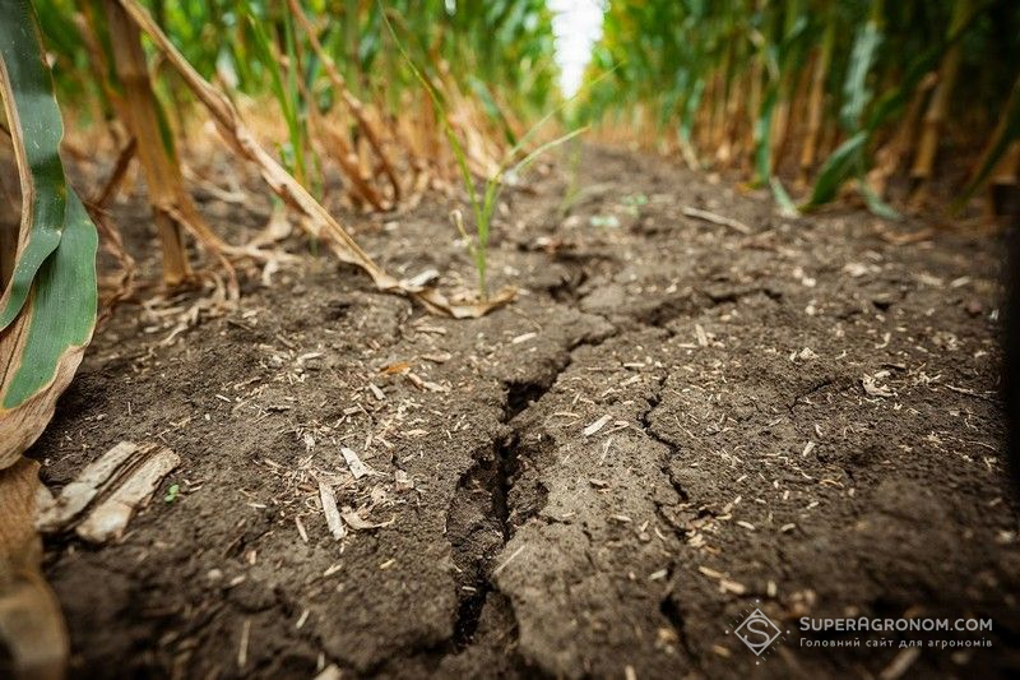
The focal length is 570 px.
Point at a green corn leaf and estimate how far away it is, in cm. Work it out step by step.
Position in the image: (859, 75)
Endpoints: (847, 130), (871, 21)
Size in pixels = √((871 - 847)² + (130 - 21)²) = 112 px
Physical size ≈ 25.0 cm
Distance from the camera = focal length × physical size / size in pixels = 570 × 25.0 / 112 = 127.2 cm
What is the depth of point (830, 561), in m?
0.43
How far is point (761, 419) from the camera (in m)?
0.59
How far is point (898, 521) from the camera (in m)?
0.45
